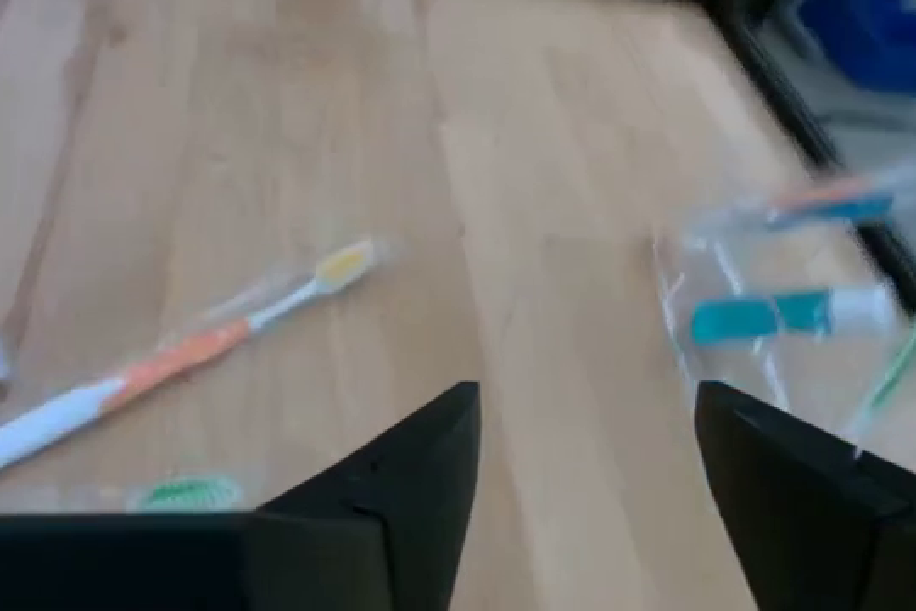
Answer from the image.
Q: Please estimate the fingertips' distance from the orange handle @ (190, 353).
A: 19.3 cm
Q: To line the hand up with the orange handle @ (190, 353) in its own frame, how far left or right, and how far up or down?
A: 15.4 cm to the left, 4.2 cm down
